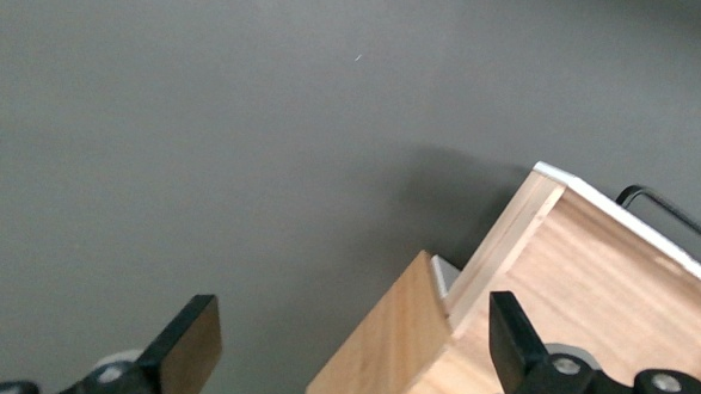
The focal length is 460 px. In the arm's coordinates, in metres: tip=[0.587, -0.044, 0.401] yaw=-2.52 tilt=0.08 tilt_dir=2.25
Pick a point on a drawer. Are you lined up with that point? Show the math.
Drawer: pixel (621, 287)
Spot straight below the gripper: (375, 142)
Offset right in the picture ≈ 0.259 m
Offset up in the picture ≈ -0.142 m
Picture right, in the arm's axes = (cos(yaw), sin(yaw)) = (cos(-2.52), sin(-2.52)) = (-0.813, -0.582)
Picture up, in the arm's axes = (-sin(yaw), cos(yaw)) = (0.582, -0.813)
Move = offset right × picture right + offset up × picture up = 0.259 × (-0.813, -0.582) + (-0.142) × (0.582, -0.813) = (-0.293, -0.035) m
Goal = tip + move = (0.587, -0.044) + (-0.293, -0.035) = (0.294, -0.079) m
Length of the move = √((-0.293)² + (-0.035)²) = 0.295 m
Lined up (within 0.02 m)? 0.295 ≥ 0.02, so no
